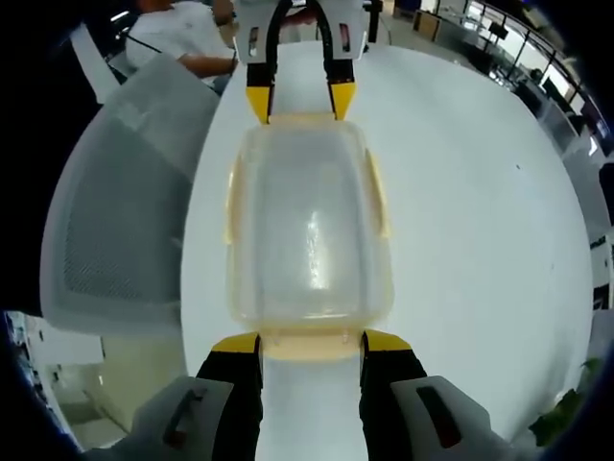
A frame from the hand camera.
What is the distance between the camera and the surface at (x=425, y=189) in mm?
220
The surface at (x=278, y=253) — depth in mm?
179
So how far away from us is the surface at (x=222, y=149) in this picture in mm?
259
Estimate the camera's range to the surface at (x=403, y=90). (Unit: mm)
289
In this picture, how far from the camera is the surface at (x=316, y=279) in mm?
169
distance from camera to the surface at (x=303, y=222) in mm?
187
How far is the surface at (x=403, y=90) away from the surface at (x=278, y=253) in mm?
380
Find the distance between the surface at (x=271, y=340) and the camera. (Unit: mm)
108
